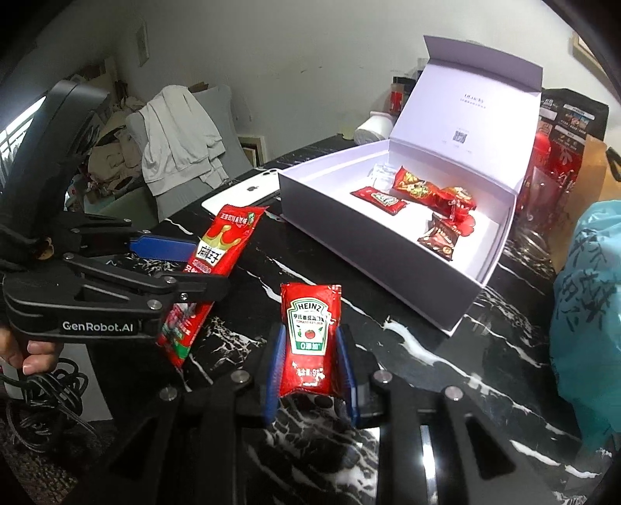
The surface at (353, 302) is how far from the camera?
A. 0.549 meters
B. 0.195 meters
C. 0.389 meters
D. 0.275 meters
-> B
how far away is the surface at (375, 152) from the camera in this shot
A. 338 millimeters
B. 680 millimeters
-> A
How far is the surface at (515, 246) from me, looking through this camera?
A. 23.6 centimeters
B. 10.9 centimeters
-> A
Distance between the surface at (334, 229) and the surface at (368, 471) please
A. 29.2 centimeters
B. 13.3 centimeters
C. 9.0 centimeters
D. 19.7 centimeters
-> D
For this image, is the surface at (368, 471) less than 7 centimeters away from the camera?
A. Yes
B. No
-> B
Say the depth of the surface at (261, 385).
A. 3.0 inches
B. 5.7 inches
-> A
